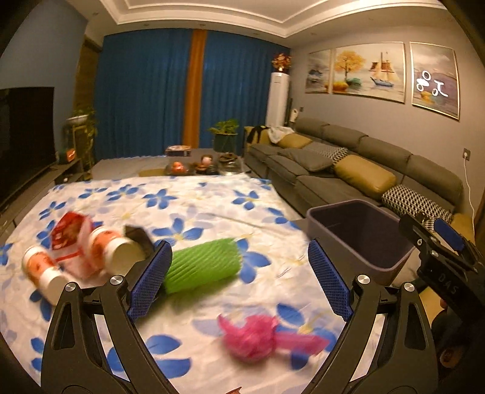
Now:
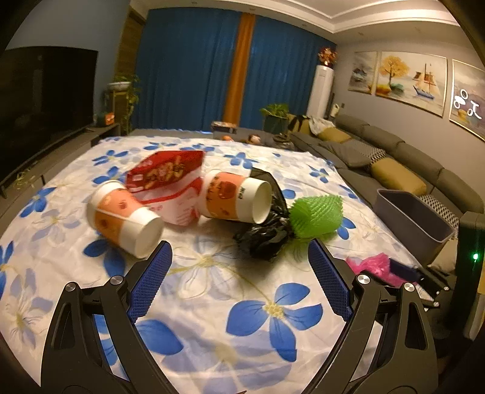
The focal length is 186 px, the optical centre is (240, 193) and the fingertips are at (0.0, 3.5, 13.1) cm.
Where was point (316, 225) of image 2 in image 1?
[181, 281]
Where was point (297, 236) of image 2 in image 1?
[166, 291]
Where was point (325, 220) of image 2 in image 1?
[200, 272]
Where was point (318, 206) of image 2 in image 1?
[181, 262]
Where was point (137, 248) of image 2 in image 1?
[50, 298]
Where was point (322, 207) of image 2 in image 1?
[189, 261]
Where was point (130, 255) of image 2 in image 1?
[50, 303]
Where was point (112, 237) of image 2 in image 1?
[38, 289]
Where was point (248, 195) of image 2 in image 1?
[108, 258]
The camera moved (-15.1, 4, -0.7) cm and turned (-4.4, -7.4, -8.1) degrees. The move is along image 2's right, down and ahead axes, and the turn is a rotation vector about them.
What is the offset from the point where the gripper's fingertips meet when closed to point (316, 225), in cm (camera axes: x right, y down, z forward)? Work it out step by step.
Match in image 1: (181, 281)
Lens distortion: too large to triangulate
Depth by eye ~ 21.4 cm
Right of the camera ~ 9.4 cm
Down from the camera ~ 4.0 cm
Offset = (right, down, depth) - fingertips = (9.4, 4.0, 21.4) - (0.0, 3.5, 13.1) = (9.4, 0.5, 8.3) cm
Between the fingers? no
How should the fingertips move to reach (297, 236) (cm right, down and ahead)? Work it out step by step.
Match in image 1: (166, 291)
Lens distortion: too large to triangulate
Depth by eye ~ 22.2 cm
Right of the camera ~ 7.2 cm
Down from the camera ~ 5.5 cm
Offset = (right, down, depth) - fingertips = (7.2, 5.5, 22.2) - (0.0, 3.5, 13.1) = (7.2, 2.0, 9.1) cm
Between the fingers? no
